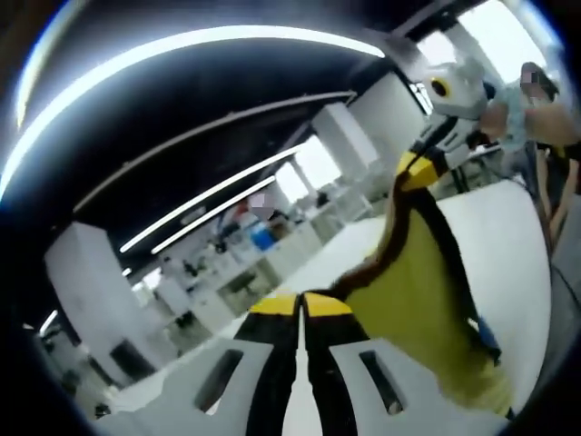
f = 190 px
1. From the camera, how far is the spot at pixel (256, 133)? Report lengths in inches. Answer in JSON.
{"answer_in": 145.8}
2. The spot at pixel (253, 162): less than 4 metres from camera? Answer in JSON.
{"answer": false}
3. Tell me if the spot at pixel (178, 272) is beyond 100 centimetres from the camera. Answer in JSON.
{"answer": true}
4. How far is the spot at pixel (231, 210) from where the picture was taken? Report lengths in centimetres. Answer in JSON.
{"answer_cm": 653.7}
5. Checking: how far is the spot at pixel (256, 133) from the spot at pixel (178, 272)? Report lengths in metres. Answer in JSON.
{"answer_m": 3.289}
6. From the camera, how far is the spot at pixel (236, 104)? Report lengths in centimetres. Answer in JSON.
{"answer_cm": 269.0}
